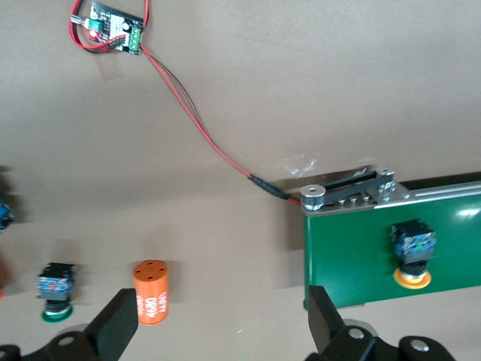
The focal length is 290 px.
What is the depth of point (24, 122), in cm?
32.3
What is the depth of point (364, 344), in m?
0.098
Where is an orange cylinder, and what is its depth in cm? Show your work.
Pixel: (151, 281)
Edges: (149, 260), (153, 324)
Size in pixels = sqrt((153 - 149)**2 + (324 - 260)**2) = 64 px
Physical size ~ 8.8 cm
Distance = focal length * physical size / size in pixels = 290 * 8.8 / 64 = 39.9 cm
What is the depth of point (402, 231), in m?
0.337
